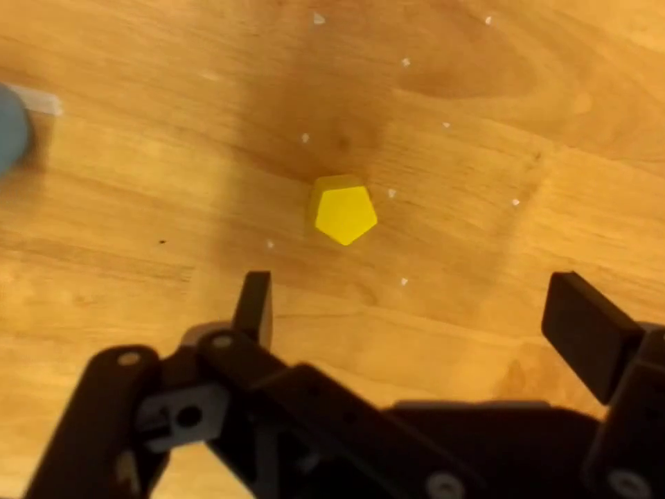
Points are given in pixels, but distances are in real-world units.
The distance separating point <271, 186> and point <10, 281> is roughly 0.20 m.
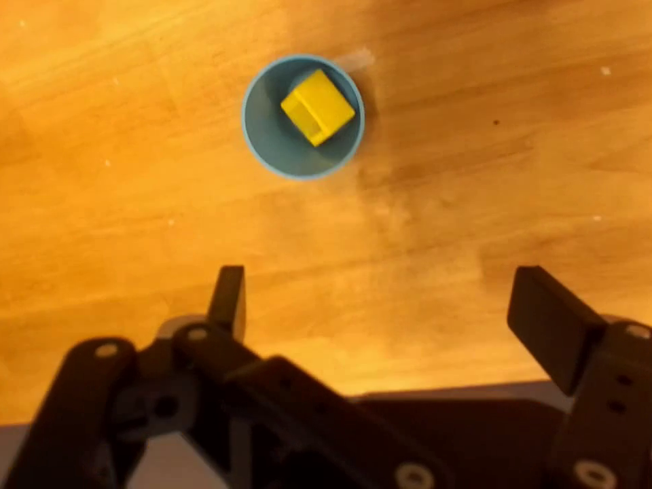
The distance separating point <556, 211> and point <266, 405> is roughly 0.39 m.
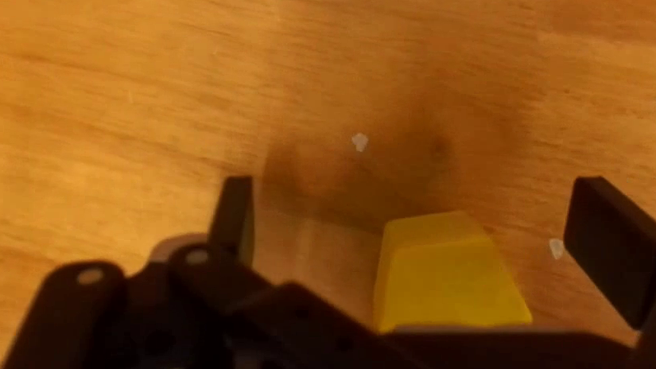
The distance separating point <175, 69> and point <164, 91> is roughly 0.01 m.
